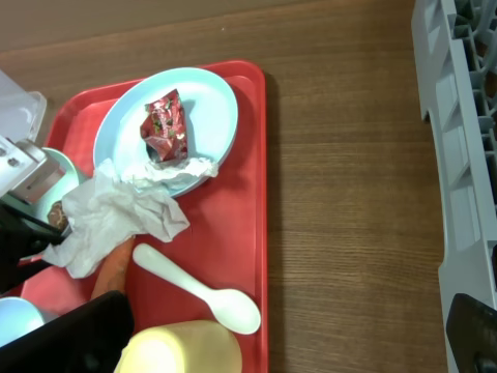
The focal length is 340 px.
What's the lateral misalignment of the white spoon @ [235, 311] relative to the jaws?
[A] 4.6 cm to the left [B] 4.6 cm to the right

[A] 4.6 cm to the left

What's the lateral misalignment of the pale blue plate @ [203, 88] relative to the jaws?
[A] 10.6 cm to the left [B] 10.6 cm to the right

[A] 10.6 cm to the left

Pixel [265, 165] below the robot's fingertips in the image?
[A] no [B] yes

[A] no

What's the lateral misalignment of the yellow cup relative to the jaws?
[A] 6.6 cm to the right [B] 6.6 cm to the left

[B] 6.6 cm to the left

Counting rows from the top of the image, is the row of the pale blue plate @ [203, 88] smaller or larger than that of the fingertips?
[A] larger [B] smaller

[B] smaller

